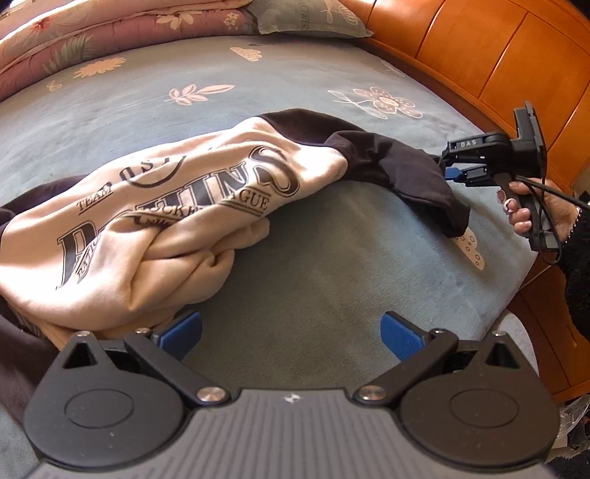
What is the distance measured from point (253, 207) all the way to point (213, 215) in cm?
3.1

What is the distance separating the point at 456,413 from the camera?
0.04 m

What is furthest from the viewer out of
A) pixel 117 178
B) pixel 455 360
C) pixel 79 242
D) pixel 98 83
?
pixel 98 83

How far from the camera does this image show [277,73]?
49.9 cm

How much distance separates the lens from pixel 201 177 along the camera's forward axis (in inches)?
8.30

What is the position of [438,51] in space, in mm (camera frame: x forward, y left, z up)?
(610, -467, 632)

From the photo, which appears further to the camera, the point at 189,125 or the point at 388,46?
the point at 388,46

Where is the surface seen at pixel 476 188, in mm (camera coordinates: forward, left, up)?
(398, -326, 107)

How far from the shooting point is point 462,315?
250 mm

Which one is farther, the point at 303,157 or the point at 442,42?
the point at 442,42

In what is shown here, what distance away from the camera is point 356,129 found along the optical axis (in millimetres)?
359

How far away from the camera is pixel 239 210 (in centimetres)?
18.0

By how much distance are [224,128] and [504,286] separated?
443 mm

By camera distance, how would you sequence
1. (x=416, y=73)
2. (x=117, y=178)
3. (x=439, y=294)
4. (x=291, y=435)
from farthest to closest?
(x=416, y=73) > (x=439, y=294) > (x=117, y=178) > (x=291, y=435)

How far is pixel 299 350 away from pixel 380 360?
7.0cm

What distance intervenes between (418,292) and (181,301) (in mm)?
219

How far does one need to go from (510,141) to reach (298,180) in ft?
0.88

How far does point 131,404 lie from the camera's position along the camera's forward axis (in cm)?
4.8

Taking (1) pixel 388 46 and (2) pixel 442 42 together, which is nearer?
(2) pixel 442 42

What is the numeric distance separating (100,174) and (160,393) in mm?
260

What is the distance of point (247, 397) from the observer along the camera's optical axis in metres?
0.06

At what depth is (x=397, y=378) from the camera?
6.5 cm

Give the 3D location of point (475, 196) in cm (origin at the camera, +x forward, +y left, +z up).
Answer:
(38.2, -31.0, 8.9)
